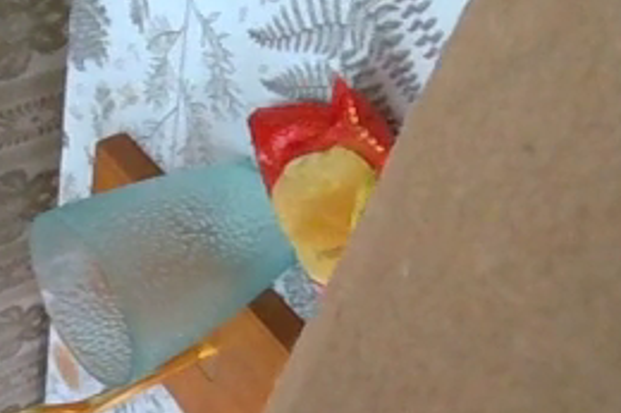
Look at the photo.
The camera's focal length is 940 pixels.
Which half of the photo should I crop off to remove the pale blue-green cup, left or right?
Answer: left
If the image were rotated 180 degrees, which side would the pale blue-green cup be on, right or left?
Answer: right
